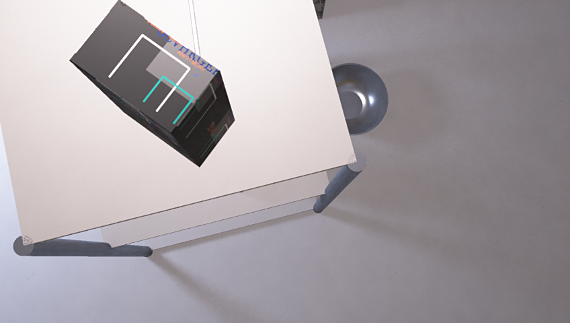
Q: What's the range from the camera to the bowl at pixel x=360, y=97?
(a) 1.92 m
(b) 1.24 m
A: (b) 1.24 m
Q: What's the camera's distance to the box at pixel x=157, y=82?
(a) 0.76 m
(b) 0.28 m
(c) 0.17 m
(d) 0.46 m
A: (d) 0.46 m
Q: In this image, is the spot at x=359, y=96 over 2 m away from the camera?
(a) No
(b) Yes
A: (a) No
